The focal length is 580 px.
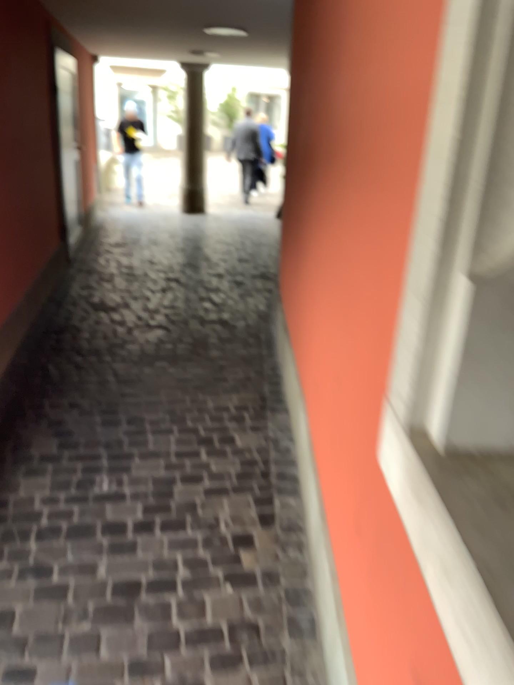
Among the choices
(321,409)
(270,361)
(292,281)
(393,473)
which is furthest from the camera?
(270,361)

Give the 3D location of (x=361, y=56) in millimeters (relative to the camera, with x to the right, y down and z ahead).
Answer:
(276, -731, 1520)

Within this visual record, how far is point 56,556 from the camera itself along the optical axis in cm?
182

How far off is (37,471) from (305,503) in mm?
1052

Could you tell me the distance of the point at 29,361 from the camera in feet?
10.6

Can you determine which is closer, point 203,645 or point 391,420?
point 391,420

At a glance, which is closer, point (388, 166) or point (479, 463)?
point (479, 463)

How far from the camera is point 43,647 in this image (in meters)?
1.52

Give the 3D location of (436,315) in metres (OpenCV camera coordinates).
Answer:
(0.26, -0.03, 0.85)

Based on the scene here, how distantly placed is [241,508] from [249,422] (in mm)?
657

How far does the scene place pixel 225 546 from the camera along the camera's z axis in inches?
75.7

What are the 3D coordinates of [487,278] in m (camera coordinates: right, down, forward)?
(0.30, -0.07, 0.75)

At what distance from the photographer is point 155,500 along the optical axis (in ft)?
7.00

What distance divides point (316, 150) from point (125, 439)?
4.93ft

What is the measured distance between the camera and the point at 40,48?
4.06m

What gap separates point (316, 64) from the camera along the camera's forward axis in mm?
2510

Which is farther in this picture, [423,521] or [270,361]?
[270,361]

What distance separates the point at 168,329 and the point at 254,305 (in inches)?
35.1

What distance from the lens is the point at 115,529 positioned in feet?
6.45

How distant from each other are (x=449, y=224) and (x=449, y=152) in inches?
4.0

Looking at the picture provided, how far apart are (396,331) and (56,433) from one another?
1.97 m

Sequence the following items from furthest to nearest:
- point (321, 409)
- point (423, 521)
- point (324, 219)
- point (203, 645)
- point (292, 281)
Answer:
point (292, 281), point (324, 219), point (321, 409), point (203, 645), point (423, 521)

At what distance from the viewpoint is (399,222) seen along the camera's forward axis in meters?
1.01
